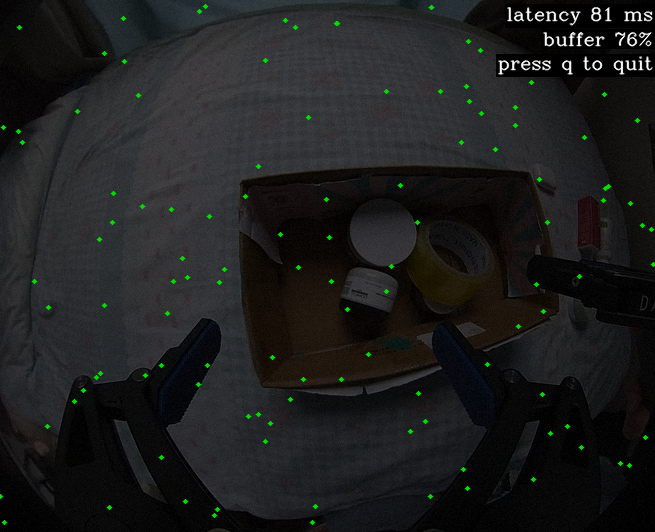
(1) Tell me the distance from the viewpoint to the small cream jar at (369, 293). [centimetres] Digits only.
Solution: 23.4
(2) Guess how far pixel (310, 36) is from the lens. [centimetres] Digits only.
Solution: 35.4
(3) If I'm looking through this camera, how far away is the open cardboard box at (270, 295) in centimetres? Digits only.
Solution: 23.3
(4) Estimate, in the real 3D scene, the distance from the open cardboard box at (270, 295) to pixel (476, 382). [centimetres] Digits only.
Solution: 19.7
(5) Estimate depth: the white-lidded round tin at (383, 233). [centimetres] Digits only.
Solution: 23.9
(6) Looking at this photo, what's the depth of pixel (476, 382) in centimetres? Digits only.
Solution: 6.6
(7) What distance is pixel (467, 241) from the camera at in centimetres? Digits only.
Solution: 26.1
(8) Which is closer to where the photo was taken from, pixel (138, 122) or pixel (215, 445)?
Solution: pixel (215, 445)
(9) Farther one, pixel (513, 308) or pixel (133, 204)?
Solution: pixel (133, 204)
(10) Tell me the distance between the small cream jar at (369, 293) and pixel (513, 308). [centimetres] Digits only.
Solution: 18.1
